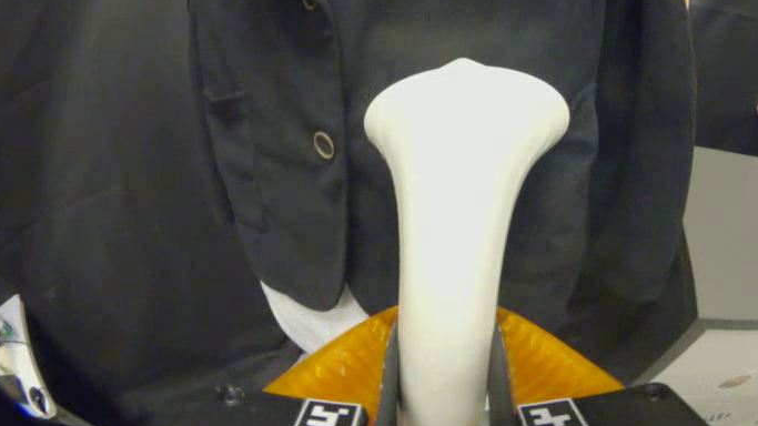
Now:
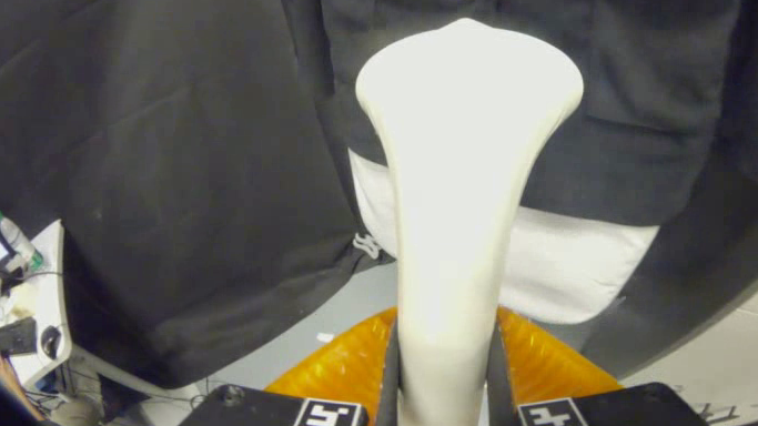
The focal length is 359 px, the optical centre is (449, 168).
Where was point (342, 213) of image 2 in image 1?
hidden
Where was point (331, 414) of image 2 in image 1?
on the gripper
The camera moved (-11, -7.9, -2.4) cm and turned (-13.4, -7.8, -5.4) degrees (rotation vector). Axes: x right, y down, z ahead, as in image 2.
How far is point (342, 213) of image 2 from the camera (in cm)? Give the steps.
Same point in image 1: hidden, so can't triangulate
Estimated depth ~ 103.9 cm
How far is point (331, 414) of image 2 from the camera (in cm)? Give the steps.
Same point in image 1: it moves with the camera, so can't triangulate
Estimated depth ~ 5.8 cm
